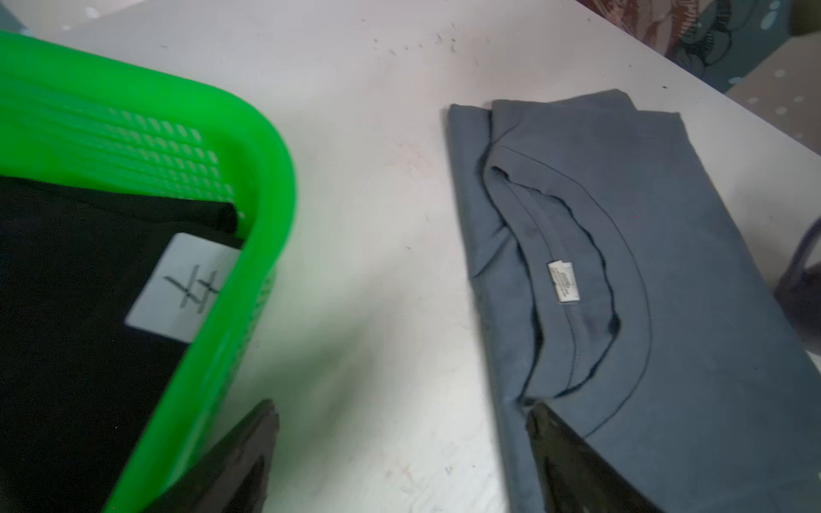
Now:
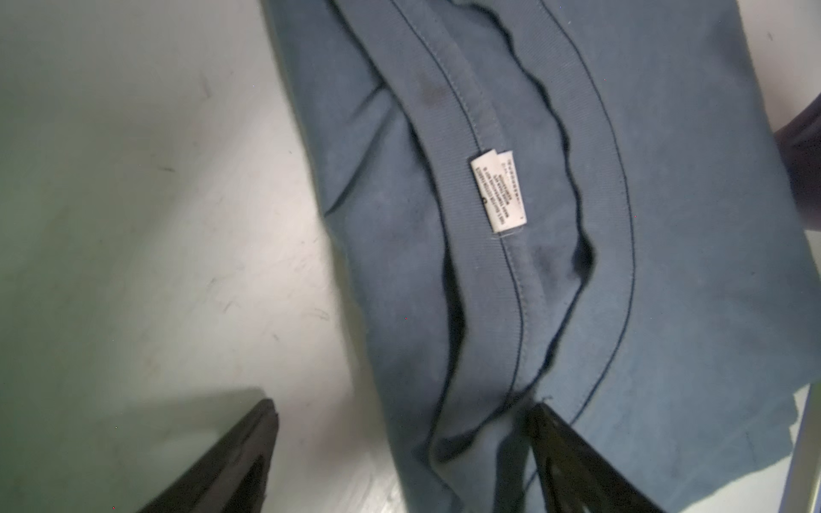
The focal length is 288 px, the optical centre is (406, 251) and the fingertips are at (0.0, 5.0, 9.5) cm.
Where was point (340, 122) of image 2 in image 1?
[485, 238]
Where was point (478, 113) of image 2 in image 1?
[552, 242]
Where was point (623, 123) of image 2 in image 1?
[642, 258]
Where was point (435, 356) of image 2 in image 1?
[526, 353]
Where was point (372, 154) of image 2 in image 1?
[498, 253]
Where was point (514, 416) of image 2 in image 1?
[571, 398]
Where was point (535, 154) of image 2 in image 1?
[585, 266]
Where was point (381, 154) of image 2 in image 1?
[503, 254]
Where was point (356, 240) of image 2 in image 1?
[488, 290]
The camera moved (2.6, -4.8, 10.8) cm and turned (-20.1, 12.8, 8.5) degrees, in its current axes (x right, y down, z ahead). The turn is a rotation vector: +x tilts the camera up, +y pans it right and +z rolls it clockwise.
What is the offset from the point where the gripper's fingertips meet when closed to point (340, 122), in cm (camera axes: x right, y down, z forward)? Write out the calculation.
Match in image 1: (485, 238)
Lens distortion: small
With the camera's turn undone = (485, 238) rotated by (20.1, -12.8, -8.5) degrees = (411, 125)
Shift in x = 411 - 340 = 71 px
Pixels from centre = 411 - 406 = 5 px
Depth = (focal length × move right - pixels from centre × move ahead) / shift = (288 × 2.6 - 5 × 10.8) / 71 = (748.8 - 54) / 71 = 694.8 / 71 = 9.8 cm
Right of the camera ≈ -2.2 cm
Down from the camera ≈ -4.1 cm
Offset = (right, down, depth) - fingertips = (-2.2, -4.1, 9.8) - (0.0, 5.0, 9.5) = (-2.2, -9.1, 0.3) cm
Would the fingertips close on that exact spot? no
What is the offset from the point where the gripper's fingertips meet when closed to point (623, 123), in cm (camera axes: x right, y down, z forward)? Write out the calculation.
Match in image 1: (642, 258)
Lens distortion: small
With the camera's turn undone = (642, 258) rotated by (20.1, -12.8, -8.5) degrees = (553, 131)
Shift in x = 553 - 623 = -70 px
Pixels from centre = 553 - 406 = 147 px
Depth = (focal length × move right - pixels from centre × move ahead) / shift = (288 × 2.6 - 147 × 10.8) / (-70) = (748.8 - 1587.6) / (-70) = -838.8 / (-70) = 12.0 cm
Right of the camera ≈ 9.1 cm
Down from the camera ≈ -5.0 cm
Offset = (right, down, depth) - fingertips = (9.1, -5.0, 12.0) - (0.0, 5.0, 9.5) = (9.1, -10.0, 2.5) cm
Would the fingertips close on that exact spot? no
